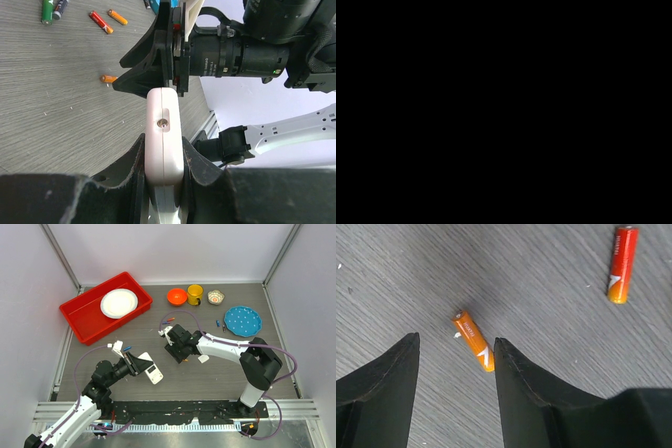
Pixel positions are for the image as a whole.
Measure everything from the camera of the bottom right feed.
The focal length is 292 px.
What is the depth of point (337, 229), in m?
0.155
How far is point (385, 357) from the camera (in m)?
0.106
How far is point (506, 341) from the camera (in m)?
0.128
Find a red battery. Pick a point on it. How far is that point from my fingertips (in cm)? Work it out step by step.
Where the fingertips would meet: at (456, 340), depth ~ 14.9 cm
Red battery: at (621, 264), depth ~ 15.9 cm
Ahead = object depth - fingertip depth = 15.9 - 14.9 = 1.0 cm
Right of the fingertips ~ 9.1 cm
Down from the fingertips ~ -4.0 cm
Straight-line distance = sqrt(ahead**2 + right**2 + down**2) = sqrt(1.0**2 + 9.1**2 + (-4.0)**2) = 10.0 cm
